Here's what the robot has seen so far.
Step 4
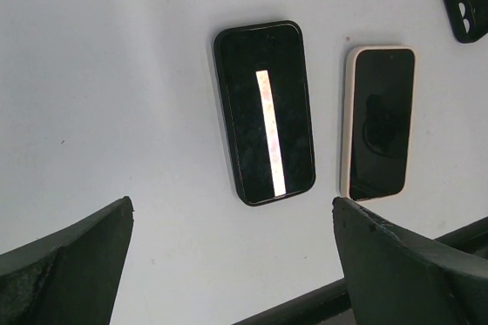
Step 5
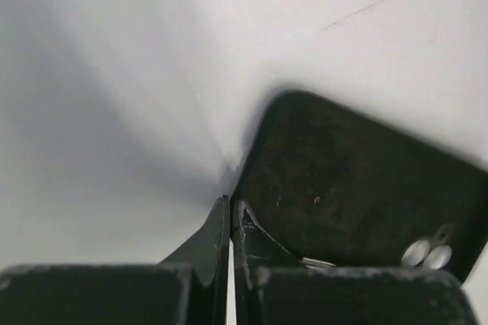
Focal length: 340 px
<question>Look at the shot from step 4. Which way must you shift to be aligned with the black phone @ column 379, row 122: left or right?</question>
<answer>right</answer>
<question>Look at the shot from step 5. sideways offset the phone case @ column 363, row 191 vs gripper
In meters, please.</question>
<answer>right: 0.064 m</answer>
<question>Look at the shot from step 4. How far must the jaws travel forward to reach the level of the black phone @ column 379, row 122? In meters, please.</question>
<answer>roughly 0.159 m</answer>
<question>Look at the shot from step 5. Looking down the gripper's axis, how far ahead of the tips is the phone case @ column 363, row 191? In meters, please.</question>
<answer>roughly 0.014 m</answer>
